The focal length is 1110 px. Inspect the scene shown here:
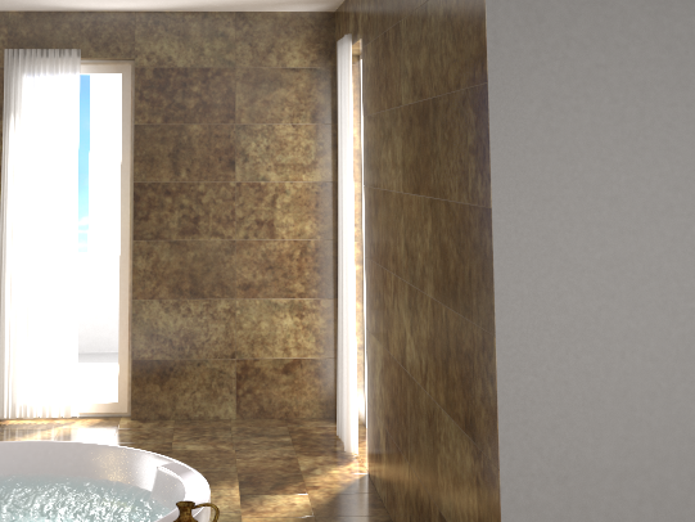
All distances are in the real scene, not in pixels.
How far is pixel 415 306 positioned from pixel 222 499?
1.29 metres

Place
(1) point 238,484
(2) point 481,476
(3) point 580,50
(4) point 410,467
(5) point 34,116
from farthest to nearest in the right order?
(5) point 34,116
(1) point 238,484
(4) point 410,467
(2) point 481,476
(3) point 580,50

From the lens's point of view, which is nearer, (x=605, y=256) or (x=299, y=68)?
(x=605, y=256)

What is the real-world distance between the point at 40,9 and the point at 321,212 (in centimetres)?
217

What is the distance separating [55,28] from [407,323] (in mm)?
3347

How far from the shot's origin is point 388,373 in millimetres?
5213

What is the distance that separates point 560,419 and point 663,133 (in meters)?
0.86

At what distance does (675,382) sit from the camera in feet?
11.0

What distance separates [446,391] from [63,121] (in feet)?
12.1

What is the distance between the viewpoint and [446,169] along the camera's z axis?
3827mm

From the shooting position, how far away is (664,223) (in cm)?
332

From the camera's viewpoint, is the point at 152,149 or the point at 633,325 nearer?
the point at 633,325

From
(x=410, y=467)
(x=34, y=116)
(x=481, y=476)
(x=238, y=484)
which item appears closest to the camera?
(x=481, y=476)

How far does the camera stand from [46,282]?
682 centimetres

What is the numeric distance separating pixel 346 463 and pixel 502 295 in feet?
10.0

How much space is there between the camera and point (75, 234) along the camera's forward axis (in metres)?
6.85

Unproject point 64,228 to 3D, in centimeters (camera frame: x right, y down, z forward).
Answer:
(-173, -19, 682)

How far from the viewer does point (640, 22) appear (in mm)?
3259

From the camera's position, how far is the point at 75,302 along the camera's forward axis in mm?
6891

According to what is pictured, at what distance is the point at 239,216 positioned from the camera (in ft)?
22.9

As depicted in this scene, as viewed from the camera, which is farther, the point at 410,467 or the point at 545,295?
the point at 410,467

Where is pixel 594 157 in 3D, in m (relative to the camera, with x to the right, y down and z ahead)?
(0.71, -0.30, 3.28)

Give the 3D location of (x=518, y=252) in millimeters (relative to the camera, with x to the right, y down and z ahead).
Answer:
(481, -32, 3272)
